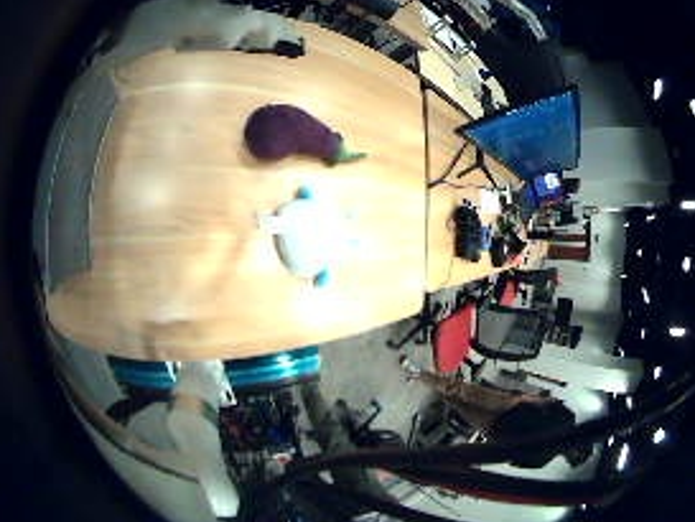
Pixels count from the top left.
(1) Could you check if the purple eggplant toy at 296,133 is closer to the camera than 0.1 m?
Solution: no
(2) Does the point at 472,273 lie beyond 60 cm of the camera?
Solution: yes
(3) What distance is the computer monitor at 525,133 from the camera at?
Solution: about 33.1 cm
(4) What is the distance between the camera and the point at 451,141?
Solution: about 57.0 cm
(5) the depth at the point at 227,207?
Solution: about 28.3 cm
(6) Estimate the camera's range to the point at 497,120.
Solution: about 31.1 cm
